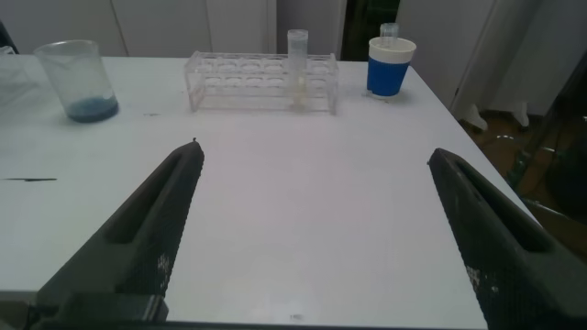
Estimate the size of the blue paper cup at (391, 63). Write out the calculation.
Actual size ~ 9.0 cm
Edge pixels: (389, 96), (393, 43)
Size in the image = sqrt((393 - 389)**2 + (96 - 43)**2) = 53 px
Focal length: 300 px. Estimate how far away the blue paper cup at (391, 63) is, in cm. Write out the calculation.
Distance = focal length * actual size / size in the image = 300 * 9.0 / 53 = 50.9 cm
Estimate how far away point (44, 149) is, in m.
0.405
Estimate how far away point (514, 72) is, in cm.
171.1
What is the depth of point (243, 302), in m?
0.249
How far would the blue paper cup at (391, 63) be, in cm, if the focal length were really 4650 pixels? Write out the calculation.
Distance = focal length * actual size / size in the image = 4650 * 9.0 / 53 = 789.6 cm
